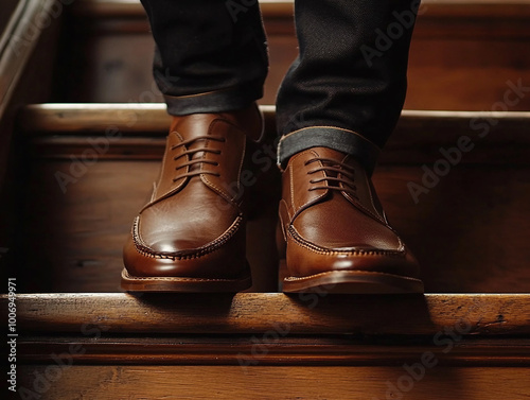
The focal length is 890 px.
Can you tell me whether the shoe tongue at (x=194, y=132) or the moc toe stitching at (x=345, y=251) is closer to the camera?
=> The moc toe stitching.
In this picture, how far from the camera is the shoe sole at (x=353, y=283)?
=> 27.3 in.
